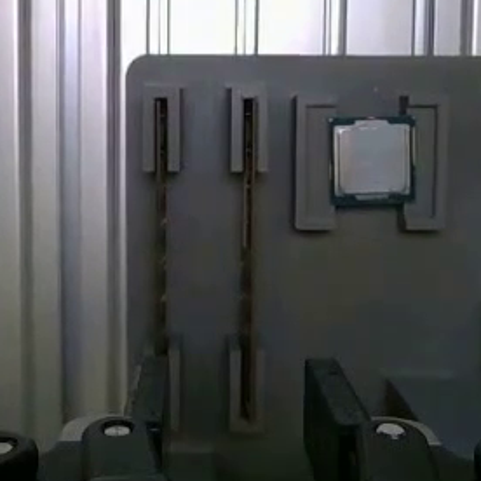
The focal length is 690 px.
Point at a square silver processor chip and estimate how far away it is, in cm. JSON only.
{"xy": [372, 149], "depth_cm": 28.9}
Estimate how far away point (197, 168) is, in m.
0.300
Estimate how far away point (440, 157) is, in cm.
29.0
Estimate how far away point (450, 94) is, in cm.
29.8
